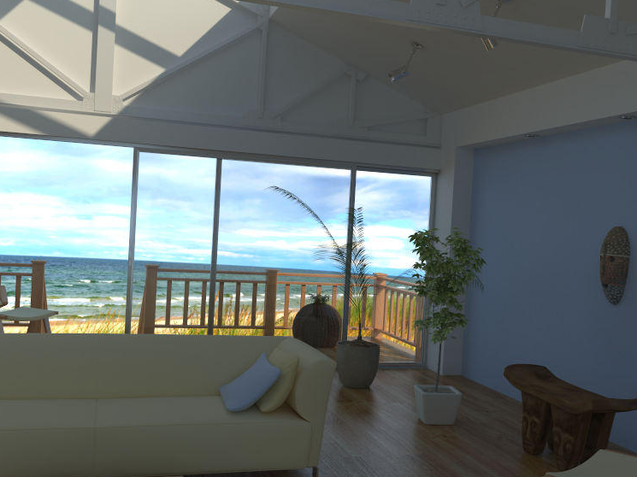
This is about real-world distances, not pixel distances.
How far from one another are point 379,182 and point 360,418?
2.76m

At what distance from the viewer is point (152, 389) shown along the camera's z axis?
4406mm

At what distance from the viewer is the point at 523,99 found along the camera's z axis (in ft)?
19.8

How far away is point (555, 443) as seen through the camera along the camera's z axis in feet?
14.6

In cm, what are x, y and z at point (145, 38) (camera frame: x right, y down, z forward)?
(-152, -177, 681)

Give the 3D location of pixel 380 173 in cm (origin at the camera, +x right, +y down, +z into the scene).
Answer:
(62, -64, 746)

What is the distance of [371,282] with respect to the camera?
7.46 metres

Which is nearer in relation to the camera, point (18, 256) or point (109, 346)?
point (109, 346)

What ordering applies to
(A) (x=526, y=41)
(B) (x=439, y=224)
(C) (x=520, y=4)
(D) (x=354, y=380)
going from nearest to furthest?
(A) (x=526, y=41)
(C) (x=520, y=4)
(D) (x=354, y=380)
(B) (x=439, y=224)

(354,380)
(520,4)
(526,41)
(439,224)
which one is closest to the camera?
(526,41)

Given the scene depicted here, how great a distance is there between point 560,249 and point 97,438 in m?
3.69

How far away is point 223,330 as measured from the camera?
7037mm

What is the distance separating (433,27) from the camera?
323cm

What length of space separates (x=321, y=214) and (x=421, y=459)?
322 centimetres

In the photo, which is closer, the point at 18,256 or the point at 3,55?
the point at 3,55

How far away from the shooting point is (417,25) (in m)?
3.21

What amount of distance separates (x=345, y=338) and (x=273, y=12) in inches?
122

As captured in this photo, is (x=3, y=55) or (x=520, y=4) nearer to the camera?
(x=520, y=4)

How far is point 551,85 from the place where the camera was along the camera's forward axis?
18.5ft

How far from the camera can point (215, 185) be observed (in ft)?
22.9

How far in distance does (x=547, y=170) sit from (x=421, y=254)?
4.84 ft

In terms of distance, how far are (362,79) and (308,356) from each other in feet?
12.6

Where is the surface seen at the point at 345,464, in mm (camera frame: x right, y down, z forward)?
(153, 1301, 4342)
